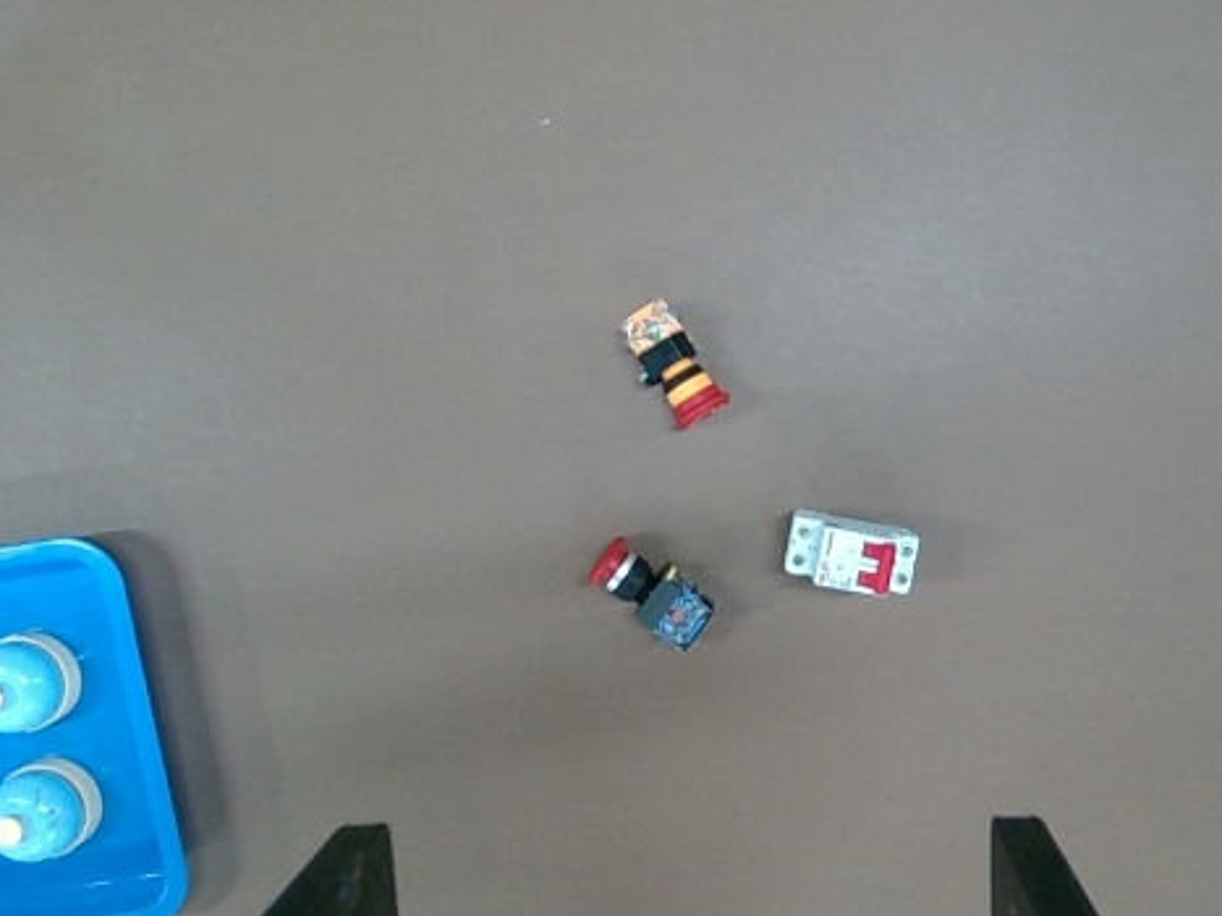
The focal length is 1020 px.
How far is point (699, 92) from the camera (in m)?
0.634
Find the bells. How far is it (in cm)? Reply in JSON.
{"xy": [24, 681], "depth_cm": 63.3}
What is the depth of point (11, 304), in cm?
65.3
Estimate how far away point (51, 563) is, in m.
0.654
